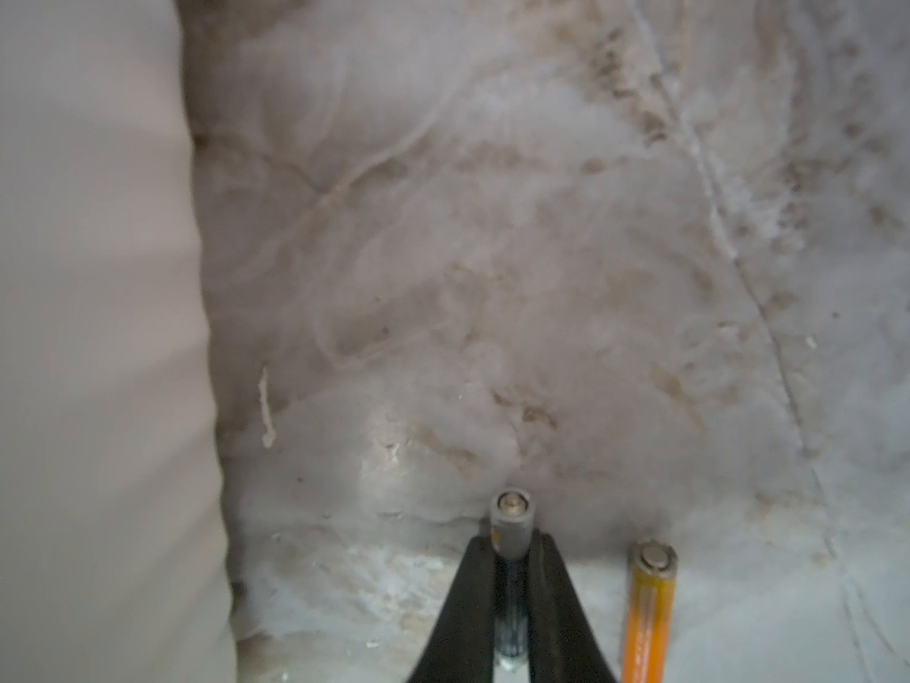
**What's the distance between the gripper's fingertips and the orange battery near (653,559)?**
It's 33mm.

